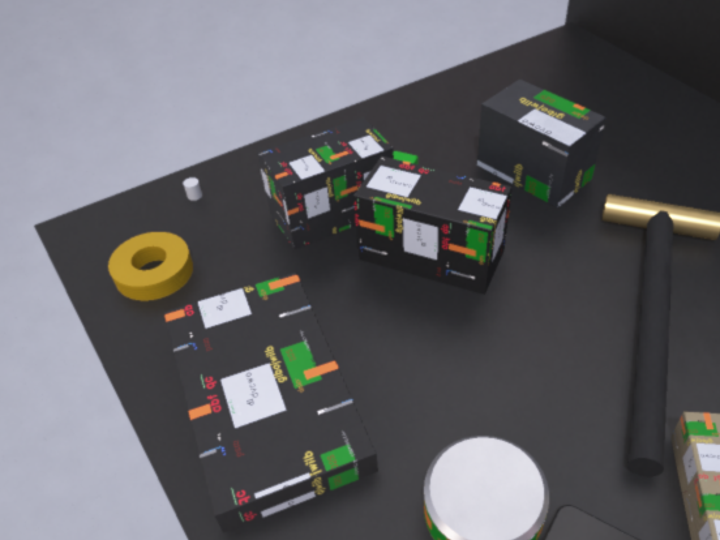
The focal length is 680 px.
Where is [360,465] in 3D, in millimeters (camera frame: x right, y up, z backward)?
(1, -140, -488)

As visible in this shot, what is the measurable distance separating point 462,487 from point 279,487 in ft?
0.411

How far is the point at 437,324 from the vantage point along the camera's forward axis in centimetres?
60.1

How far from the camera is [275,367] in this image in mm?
544

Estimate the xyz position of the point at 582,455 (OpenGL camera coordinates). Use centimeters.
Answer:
(16.8, -14.0, -50.1)

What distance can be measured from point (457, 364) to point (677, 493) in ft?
0.637

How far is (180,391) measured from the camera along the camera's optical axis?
569 millimetres

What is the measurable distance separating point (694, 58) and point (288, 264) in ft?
1.859

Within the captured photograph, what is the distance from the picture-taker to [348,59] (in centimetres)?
264.3

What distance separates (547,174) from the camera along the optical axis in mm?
683

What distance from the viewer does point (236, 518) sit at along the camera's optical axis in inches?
18.70

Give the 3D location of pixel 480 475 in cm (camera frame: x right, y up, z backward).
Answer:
(8.2, -14.1, -45.9)

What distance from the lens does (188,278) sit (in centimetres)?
65.8

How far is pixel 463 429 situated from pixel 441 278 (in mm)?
157

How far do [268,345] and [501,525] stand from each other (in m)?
0.233

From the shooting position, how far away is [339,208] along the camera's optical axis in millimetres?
672

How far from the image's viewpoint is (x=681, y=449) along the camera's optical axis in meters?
0.480
